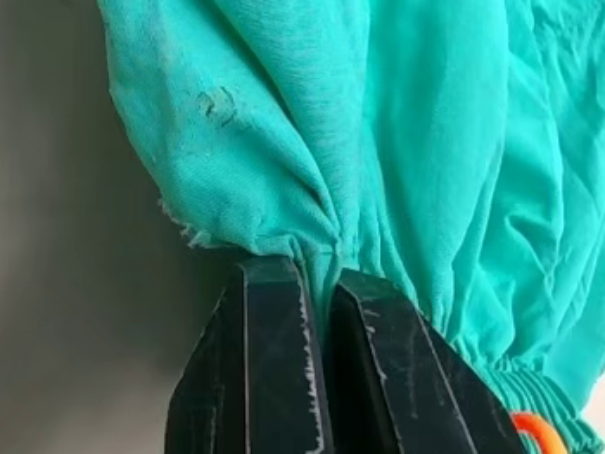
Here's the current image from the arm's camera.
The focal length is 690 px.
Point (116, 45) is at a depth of 89mm.
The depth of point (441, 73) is 121mm.
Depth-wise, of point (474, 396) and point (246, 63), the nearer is point (474, 396).
